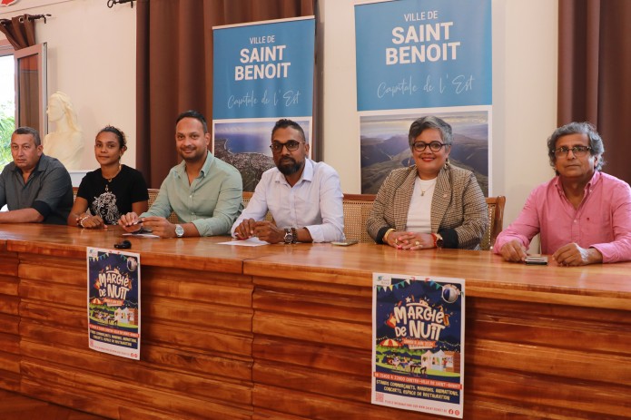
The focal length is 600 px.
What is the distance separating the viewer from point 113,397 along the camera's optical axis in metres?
2.10

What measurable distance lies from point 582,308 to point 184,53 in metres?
4.05

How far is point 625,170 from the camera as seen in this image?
11.1ft

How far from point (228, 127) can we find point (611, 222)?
2.84 metres

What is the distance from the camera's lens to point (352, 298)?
163cm

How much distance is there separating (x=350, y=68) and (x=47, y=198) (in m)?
2.19

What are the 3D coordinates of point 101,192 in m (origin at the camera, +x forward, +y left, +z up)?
(3.30, 1.18, 0.09)

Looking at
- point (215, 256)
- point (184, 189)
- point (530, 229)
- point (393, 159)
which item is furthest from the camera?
point (393, 159)

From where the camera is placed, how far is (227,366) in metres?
1.85

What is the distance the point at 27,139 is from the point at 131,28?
89.6 inches

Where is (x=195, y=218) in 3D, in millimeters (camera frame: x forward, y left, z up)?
(3074, 613, -42)

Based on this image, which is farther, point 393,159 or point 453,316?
point 393,159

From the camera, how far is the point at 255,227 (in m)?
2.40

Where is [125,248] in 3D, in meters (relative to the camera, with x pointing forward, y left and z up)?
(2.08, 0.66, -0.13)

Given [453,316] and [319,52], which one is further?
[319,52]

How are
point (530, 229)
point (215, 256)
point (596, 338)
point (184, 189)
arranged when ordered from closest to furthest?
point (596, 338) < point (215, 256) < point (530, 229) < point (184, 189)

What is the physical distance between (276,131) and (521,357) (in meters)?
1.63

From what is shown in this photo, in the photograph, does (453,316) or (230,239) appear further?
(230,239)

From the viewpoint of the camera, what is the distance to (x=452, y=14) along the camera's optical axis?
364 cm

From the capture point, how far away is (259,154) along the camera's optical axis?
14.0ft

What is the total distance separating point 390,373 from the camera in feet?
5.10

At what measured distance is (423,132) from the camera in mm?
2486

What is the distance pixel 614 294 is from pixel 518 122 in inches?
103
